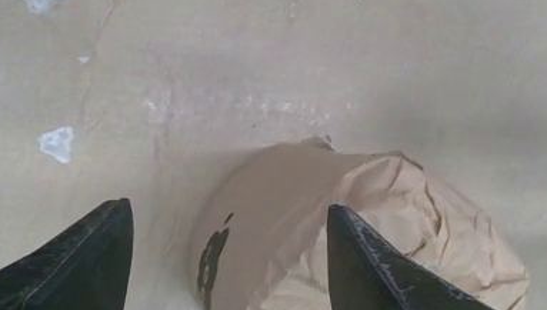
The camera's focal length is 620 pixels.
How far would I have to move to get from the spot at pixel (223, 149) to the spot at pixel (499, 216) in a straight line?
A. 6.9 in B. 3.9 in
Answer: A.
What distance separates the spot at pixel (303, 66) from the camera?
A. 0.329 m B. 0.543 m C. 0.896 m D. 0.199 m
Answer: A.
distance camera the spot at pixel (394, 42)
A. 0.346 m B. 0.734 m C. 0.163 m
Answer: A.
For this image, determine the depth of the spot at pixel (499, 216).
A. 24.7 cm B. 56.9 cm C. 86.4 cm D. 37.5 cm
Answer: D.
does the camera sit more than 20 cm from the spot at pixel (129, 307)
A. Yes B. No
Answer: A.
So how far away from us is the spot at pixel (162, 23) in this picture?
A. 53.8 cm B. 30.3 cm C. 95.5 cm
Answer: B.
